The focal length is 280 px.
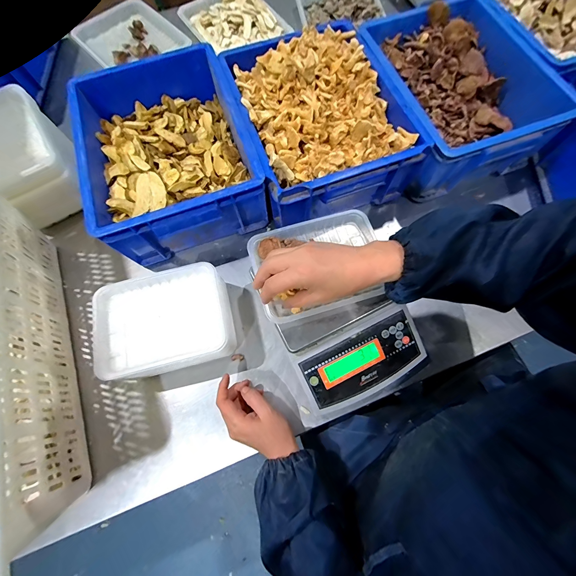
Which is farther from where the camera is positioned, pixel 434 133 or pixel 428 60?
pixel 428 60

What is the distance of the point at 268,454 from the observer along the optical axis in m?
0.366

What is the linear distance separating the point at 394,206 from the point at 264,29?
22.53 inches

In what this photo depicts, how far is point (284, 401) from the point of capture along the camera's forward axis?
1.403ft

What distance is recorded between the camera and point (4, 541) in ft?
0.787

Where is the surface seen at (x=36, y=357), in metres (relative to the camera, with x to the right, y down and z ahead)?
(-0.337, 0.094, 0.369)

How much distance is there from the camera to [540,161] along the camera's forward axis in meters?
0.543

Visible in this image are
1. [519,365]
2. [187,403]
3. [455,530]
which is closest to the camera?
[455,530]

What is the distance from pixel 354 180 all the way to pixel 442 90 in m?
0.334

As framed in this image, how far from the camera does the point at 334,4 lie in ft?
2.266

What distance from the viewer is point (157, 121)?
0.524 m

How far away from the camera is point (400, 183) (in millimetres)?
526

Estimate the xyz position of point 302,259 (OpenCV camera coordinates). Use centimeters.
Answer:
(1.5, -3.0, 29.5)

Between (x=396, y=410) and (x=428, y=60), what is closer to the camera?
(x=396, y=410)

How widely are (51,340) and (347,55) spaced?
0.666 metres

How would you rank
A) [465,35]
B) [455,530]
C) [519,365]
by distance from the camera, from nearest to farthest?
[455,530], [519,365], [465,35]

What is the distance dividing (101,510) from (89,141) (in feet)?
1.845

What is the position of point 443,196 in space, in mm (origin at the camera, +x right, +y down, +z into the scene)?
(300, -175, 531)

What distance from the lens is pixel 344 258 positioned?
0.963ft

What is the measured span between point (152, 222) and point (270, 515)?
0.415 metres

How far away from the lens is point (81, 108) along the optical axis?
478mm

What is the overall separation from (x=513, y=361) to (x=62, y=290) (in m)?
0.791
